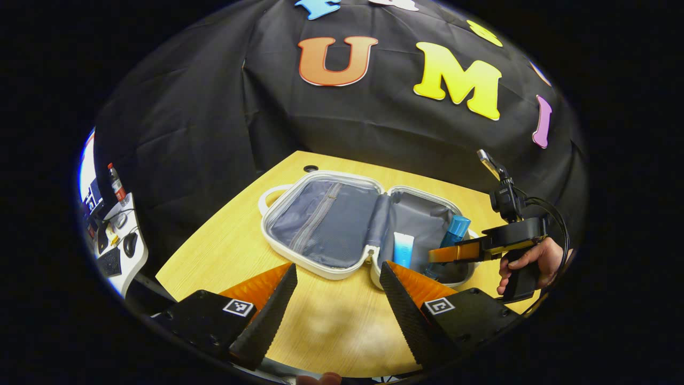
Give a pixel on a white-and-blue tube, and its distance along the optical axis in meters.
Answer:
(403, 250), 0.311 meters

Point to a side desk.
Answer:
[134, 261]

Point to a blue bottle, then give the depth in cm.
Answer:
(456, 228), 22.5 cm

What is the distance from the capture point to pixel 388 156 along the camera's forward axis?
1.921 feet

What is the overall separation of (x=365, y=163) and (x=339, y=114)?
0.762ft

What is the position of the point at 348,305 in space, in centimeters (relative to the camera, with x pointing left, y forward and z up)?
(-1.1, 21.4, -19.9)

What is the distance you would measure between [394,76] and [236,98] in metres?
0.584

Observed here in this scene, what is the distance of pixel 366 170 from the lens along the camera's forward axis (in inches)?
23.12

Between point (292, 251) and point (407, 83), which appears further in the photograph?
point (407, 83)

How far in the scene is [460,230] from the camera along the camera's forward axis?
220mm

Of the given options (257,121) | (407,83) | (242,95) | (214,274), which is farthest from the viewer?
(257,121)

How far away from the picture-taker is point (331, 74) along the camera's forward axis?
44.2cm

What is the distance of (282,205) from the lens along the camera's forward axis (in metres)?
0.315

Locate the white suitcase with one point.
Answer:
(278, 192)

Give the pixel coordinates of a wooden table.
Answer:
(230,235)

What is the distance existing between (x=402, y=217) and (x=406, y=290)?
31.7 centimetres

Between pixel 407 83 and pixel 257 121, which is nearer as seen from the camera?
pixel 407 83

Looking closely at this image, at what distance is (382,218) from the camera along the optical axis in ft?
1.024

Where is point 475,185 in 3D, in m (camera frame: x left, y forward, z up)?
(-0.555, 0.538, 0.043)

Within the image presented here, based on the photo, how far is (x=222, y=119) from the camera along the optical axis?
0.473 meters

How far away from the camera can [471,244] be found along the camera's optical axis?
0.586 ft

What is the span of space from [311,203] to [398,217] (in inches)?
8.11
